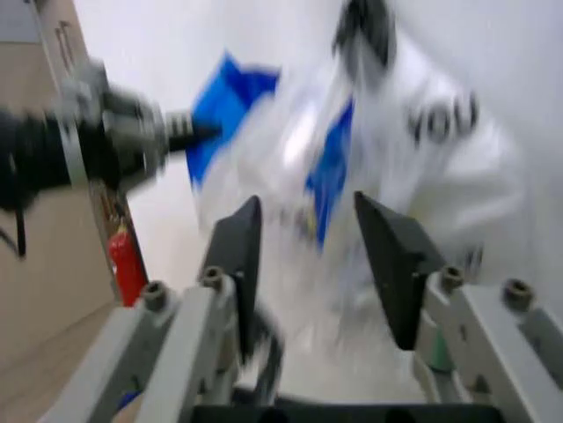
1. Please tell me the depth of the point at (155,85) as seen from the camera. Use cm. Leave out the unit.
68.9
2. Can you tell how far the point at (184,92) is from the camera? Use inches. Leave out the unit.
25.6
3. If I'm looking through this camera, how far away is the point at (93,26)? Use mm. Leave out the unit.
749
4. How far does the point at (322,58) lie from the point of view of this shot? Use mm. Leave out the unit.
479
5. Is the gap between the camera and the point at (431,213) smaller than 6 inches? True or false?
False
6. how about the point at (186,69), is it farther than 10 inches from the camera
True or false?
True
